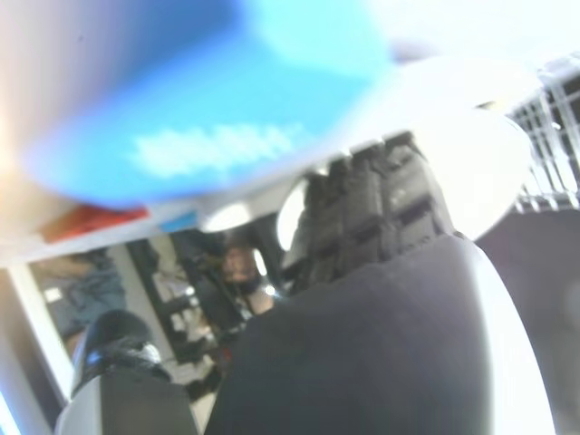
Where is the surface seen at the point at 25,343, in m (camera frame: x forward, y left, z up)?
(0.379, 0.372, -0.147)

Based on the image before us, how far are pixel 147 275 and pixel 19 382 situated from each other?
1921 mm

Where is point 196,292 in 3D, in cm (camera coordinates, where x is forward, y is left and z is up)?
(213.9, 81.8, -43.5)

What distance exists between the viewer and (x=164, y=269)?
2.106 m

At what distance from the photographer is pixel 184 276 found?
2.132 metres

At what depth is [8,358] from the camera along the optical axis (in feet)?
1.166

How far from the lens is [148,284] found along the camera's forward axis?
6.935 ft

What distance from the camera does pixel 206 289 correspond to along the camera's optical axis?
2.143m

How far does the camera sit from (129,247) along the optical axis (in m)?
2.061

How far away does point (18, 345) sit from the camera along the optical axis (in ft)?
1.215

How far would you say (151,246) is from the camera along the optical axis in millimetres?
2070

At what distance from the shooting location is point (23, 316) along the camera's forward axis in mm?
389

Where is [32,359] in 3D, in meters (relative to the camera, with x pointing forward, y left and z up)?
(0.378, 0.362, -0.167)
